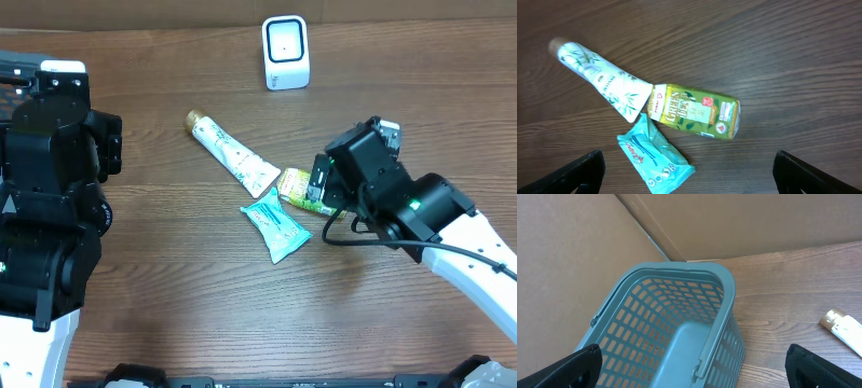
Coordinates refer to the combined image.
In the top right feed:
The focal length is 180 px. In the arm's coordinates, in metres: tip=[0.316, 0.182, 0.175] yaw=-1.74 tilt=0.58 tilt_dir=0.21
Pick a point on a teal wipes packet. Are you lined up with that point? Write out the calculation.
Teal wipes packet: pixel (656, 158)
Spot straight below the gripper: (714, 133)
Offset right in the picture: about -0.088 m
Offset up in the picture: about -0.041 m
Picture right, in the arm's axes = (cos(yaw), sin(yaw)) = (cos(-1.74), sin(-1.74)) = (-0.168, -0.986)
Picture up, in the arm's axes = (-sin(yaw), cos(yaw)) = (0.986, -0.168)
Move = offset right * picture right + offset up * picture up = -0.088 * (-0.168, -0.986) + (-0.041) * (0.986, -0.168) = (-0.026, 0.094) m
New position = tip + move = (0.316, 0.182) + (-0.026, 0.094) = (0.290, 0.276) m
Distance to move = sqrt((-0.026)^2 + 0.094^2) = 0.098 m
Lined up (within 0.02 m)? 0.098 >= 0.02, so no
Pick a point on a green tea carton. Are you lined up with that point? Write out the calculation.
Green tea carton: pixel (695, 112)
Spot straight below the gripper: (714, 133)
Offset right in the picture: about -0.026 m
Offset up in the picture: about 0.028 m
Picture right, in the arm's axes = (cos(yaw), sin(yaw)) = (cos(-1.74), sin(-1.74)) = (-0.168, -0.986)
Picture up, in the arm's axes = (-sin(yaw), cos(yaw)) = (0.986, -0.168)
Move = offset right * picture right + offset up * picture up = -0.026 * (-0.168, -0.986) + 0.028 * (0.986, -0.168) = (0.032, 0.021) m
New position = tip + move = (0.316, 0.182) + (0.032, 0.021) = (0.348, 0.203) m
Distance to move = sqrt(0.032^2 + 0.021^2) = 0.038 m
Lined up (within 0.02 m)? 0.038 >= 0.02, so no
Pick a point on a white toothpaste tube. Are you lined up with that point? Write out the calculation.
White toothpaste tube: pixel (603, 81)
Spot straight below the gripper: (714, 133)
Offset right in the picture: about -0.188 m
Offset up in the picture: about 0.080 m
Picture right, in the arm's axes = (cos(yaw), sin(yaw)) = (cos(-1.74), sin(-1.74)) = (-0.168, -0.986)
Picture up, in the arm's axes = (-sin(yaw), cos(yaw)) = (0.986, -0.168)
Move = offset right * picture right + offset up * picture up = -0.188 * (-0.168, -0.986) + 0.080 * (0.986, -0.168) = (0.110, 0.172) m
New position = tip + move = (0.316, 0.182) + (0.110, 0.172) = (0.426, 0.354) m
Distance to move = sqrt(0.110^2 + 0.172^2) = 0.204 m
Lined up (within 0.02 m)? 0.204 >= 0.02, so no
